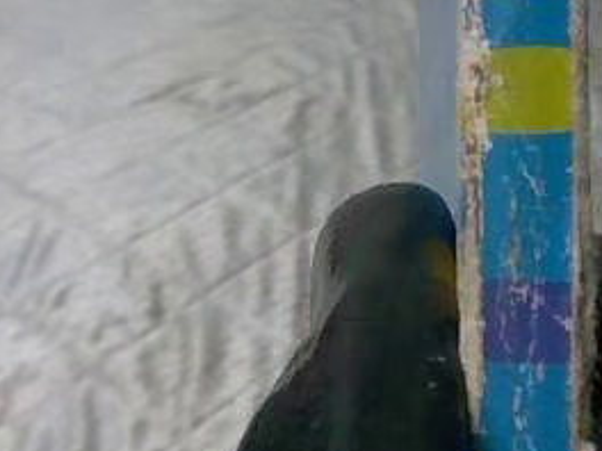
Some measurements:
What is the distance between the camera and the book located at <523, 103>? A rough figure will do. Roughly 7 cm.
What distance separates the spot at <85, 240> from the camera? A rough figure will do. Roughly 76 cm.
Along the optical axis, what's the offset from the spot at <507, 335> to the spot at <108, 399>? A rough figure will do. Roughly 55 cm.
